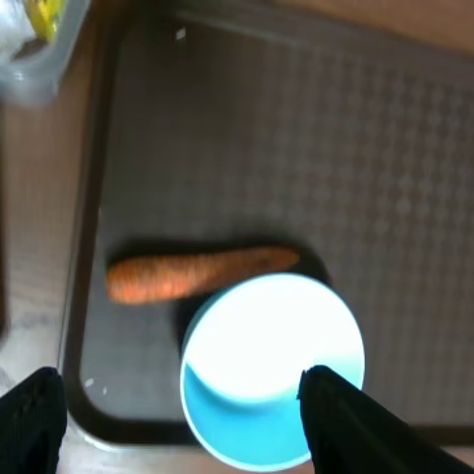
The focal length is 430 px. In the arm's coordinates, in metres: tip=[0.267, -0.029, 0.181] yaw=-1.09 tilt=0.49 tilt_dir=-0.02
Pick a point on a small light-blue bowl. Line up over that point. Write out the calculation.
Small light-blue bowl: at (274, 328)
Going straight down, the gripper lands at: (110, 284)
Error right in the image ≈ 0.117 m
Error up in the image ≈ -0.037 m
Image right, in the arm's axes = (cos(yaw), sin(yaw)) = (cos(-1.09), sin(-1.09)) = (0.462, -0.887)
Image up, in the arm's axes = (-sin(yaw), cos(yaw)) = (0.887, 0.462)
Move = error right · image right + error up · image up = 0.117 · (0.462, -0.887) + (-0.037) · (0.887, 0.462) = (0.021, -0.121) m
Goal = tip + move = (0.267, -0.029) + (0.021, -0.121) = (0.288, -0.150) m
Length of the move = √(0.021² + (-0.121)²) = 0.123 m
Lined up before moving (within 0.02 m)? 0.123 ≥ 0.02, so no
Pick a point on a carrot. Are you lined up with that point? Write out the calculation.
Carrot: at (159, 277)
Going straight down, the gripper lands at: (110, 284)
Error right in the image ≈ 0.028 m
Error up in the image ≈ 0.004 m
Image right, in the arm's axes = (cos(yaw), sin(yaw)) = (cos(-1.09), sin(-1.09)) = (0.462, -0.887)
Image up, in the arm's axes = (-sin(yaw), cos(yaw)) = (0.887, 0.462)
Move = error right · image right + error up · image up = 0.028 · (0.462, -0.887) + 0.004 · (0.887, 0.462) = (0.016, -0.023) m
Goal = tip + move = (0.267, -0.029) + (0.016, -0.023) = (0.283, -0.052) m
Length of the move = √(0.016² + (-0.023)²) = 0.028 m
Lined up (within 0.02 m)? 0.028 ≥ 0.02, so no
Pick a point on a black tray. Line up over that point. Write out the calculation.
Black tray: at (295, 129)
Going straight down, the gripper lands at: (110, 284)
Error right in the image ≈ 0.131 m
Error up in the image ≈ 0.104 m
Image right, in the arm's axes = (cos(yaw), sin(yaw)) = (cos(-1.09), sin(-1.09)) = (0.462, -0.887)
Image up, in the arm's axes = (-sin(yaw), cos(yaw)) = (0.887, 0.462)
Move = error right · image right + error up · image up = 0.131 · (0.462, -0.887) + 0.104 · (0.887, 0.462) = (0.153, -0.068) m
Goal = tip + move = (0.267, -0.029) + (0.153, -0.068) = (0.420, -0.097) m
Length of the move = √(0.153² + (-0.068)²) = 0.167 m
Lined up before moving (within 0.02 m)? 0.167 ≥ 0.02, so no
